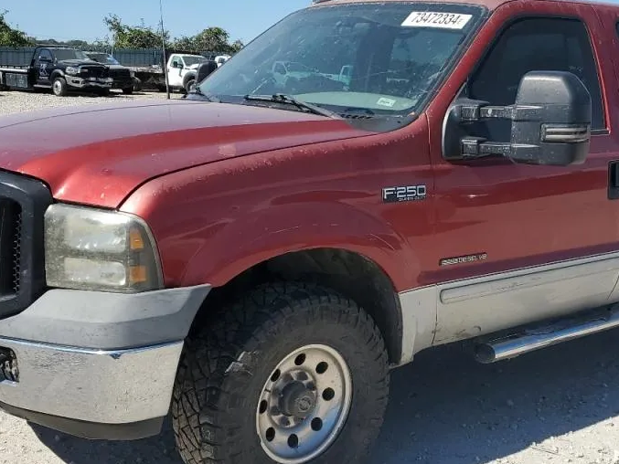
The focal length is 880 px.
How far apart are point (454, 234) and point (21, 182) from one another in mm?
1729

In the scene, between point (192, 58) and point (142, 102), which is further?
point (192, 58)

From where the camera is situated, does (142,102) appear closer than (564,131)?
No

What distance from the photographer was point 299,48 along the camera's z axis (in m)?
4.51

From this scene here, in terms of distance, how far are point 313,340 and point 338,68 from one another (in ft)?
4.76

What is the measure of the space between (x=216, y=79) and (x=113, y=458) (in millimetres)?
2006

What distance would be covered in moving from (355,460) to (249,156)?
1.33m

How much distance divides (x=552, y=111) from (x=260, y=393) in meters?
1.54

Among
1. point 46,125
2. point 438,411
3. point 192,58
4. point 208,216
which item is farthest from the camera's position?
point 192,58

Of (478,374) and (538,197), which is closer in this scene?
(538,197)

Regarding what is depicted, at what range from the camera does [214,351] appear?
3.21 m

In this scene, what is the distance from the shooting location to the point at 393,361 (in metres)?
3.80

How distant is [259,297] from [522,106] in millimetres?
1253

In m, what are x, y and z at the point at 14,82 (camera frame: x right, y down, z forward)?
(-11.09, -5.62, 34.90)

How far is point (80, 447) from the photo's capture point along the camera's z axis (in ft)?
13.3

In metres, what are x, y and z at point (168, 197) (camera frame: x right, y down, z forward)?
(-0.46, -0.11, 2.98)

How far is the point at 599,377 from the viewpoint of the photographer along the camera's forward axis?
501 cm

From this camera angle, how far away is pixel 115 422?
306 cm

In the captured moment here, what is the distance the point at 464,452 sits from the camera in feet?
13.2

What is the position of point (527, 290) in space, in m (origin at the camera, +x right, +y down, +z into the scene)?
(1.03, 0.28, 4.09)

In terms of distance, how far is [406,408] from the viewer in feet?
14.9

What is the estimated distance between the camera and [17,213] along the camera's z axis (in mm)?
3141

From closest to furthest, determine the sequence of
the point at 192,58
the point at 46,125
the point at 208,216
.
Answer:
the point at 208,216 < the point at 46,125 < the point at 192,58
